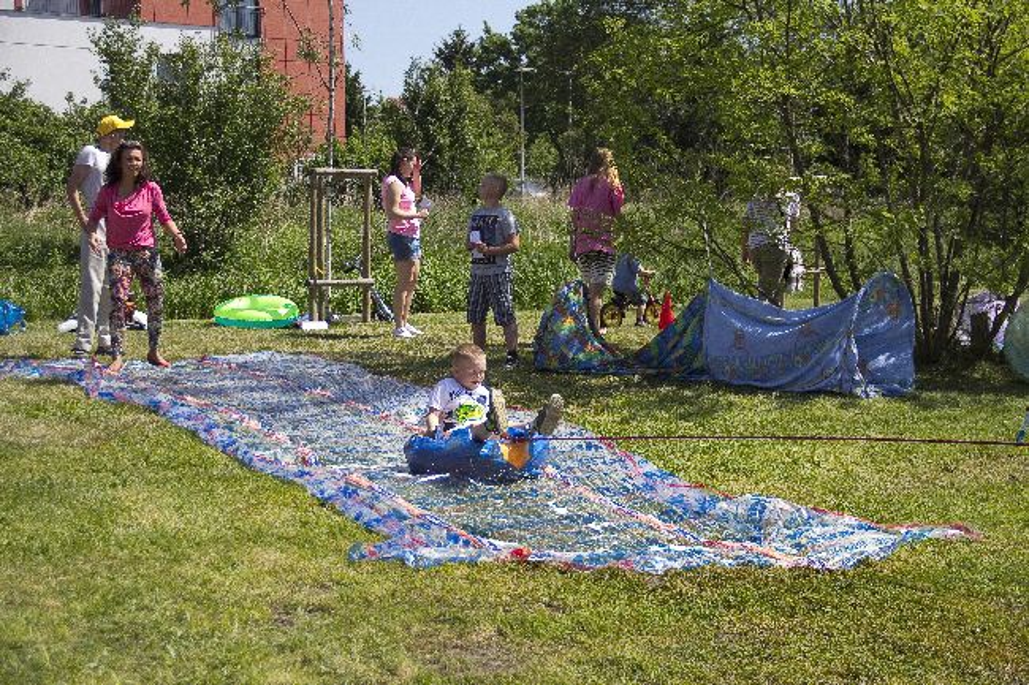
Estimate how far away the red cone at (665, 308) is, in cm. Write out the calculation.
Endpoints: (669, 290), (663, 330)
Real span ≈ 40.2 cm
Span in pixels = √((669 - 663)² + (330 - 290)²) = 40 px
Focal length ≈ 1360 px
Distance = focal length · real span / span in pixels = 1360 · 40.2 / 40 = 1366.8 cm
